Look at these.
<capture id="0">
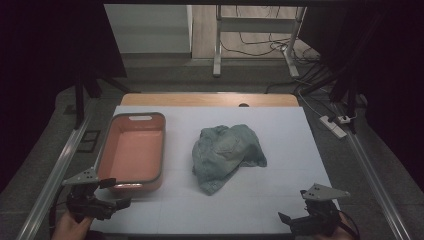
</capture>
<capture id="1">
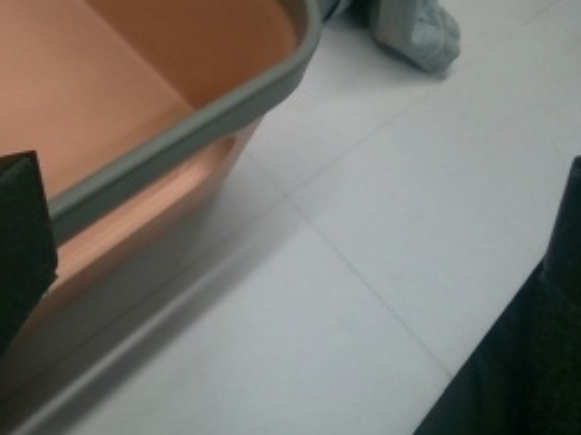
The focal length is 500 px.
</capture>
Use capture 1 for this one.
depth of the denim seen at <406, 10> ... 0.270m.
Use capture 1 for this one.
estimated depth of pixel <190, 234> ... 0.208m.
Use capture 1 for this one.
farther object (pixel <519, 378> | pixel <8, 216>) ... Pixel <519, 378>.
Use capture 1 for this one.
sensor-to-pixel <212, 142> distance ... 0.134m.
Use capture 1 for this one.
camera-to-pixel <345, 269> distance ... 0.225m.
